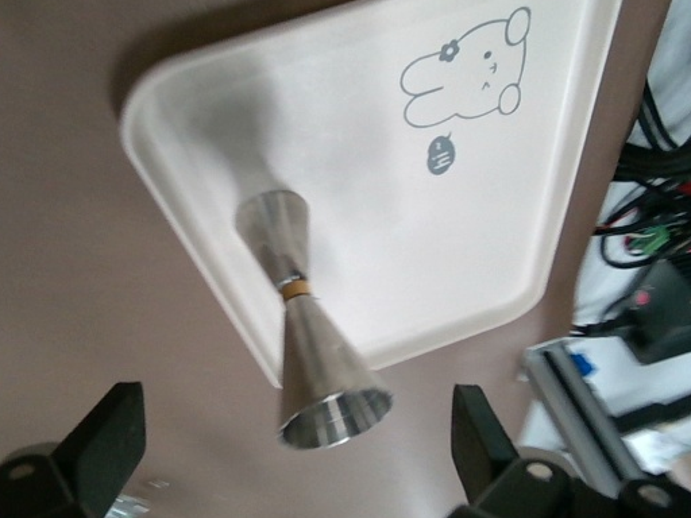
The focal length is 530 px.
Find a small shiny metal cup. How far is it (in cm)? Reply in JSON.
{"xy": [307, 340], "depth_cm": 20.6}
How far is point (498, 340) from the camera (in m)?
0.49
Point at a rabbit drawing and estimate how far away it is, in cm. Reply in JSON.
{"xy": [473, 74], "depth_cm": 24.7}
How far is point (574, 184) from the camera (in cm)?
33.8
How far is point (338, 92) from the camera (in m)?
0.23
